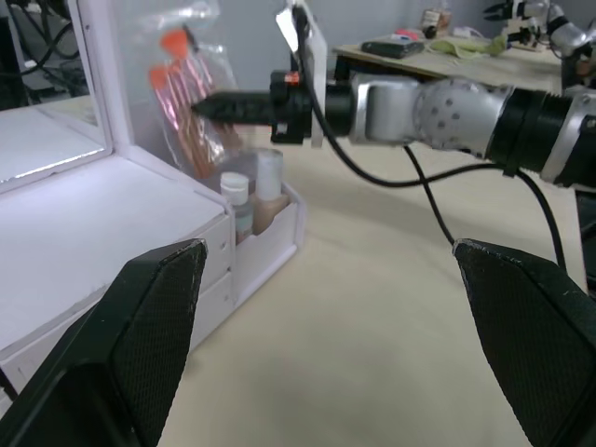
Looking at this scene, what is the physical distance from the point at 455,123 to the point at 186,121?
226 mm

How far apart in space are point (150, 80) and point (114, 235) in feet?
0.501

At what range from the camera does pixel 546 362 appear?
0.065m

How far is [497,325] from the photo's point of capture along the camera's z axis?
0.081 metres

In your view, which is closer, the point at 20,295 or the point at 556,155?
the point at 20,295

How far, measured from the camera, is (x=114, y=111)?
11.25 inches

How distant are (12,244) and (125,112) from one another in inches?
4.98

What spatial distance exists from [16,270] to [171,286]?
181mm

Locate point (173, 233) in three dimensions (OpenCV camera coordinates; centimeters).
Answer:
(-8.1, 0.8, 23.7)

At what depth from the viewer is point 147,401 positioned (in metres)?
0.064

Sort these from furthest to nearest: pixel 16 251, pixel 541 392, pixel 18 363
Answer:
pixel 16 251, pixel 18 363, pixel 541 392

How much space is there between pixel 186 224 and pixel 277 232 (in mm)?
123

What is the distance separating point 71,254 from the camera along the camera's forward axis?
21.4 cm

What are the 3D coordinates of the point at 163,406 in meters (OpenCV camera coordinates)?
(-0.026, 0.036, 0.070)

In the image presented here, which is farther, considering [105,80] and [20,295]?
[105,80]

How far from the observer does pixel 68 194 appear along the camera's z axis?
262 millimetres

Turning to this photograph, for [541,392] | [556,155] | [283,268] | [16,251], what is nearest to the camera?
[541,392]

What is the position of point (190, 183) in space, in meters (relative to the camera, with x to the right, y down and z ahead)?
(-0.083, -0.028, 0.280)

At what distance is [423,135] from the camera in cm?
30.6

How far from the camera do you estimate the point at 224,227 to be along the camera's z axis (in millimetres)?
260

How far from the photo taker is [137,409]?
61 mm

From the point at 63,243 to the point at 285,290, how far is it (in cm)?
20.9

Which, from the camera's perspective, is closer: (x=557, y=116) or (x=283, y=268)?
(x=557, y=116)
